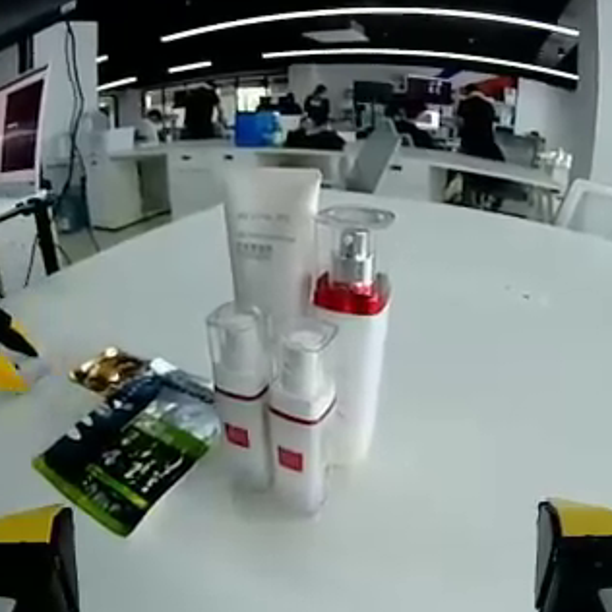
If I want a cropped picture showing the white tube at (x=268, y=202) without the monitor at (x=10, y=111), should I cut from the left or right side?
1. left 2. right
1
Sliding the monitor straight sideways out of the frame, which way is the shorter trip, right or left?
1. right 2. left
2
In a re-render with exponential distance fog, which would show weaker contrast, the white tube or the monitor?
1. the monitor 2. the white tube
1
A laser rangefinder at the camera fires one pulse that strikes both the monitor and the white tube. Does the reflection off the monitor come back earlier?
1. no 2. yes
1
